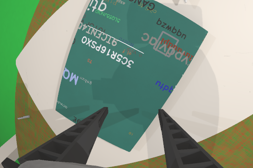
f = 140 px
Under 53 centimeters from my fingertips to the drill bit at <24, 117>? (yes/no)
Yes
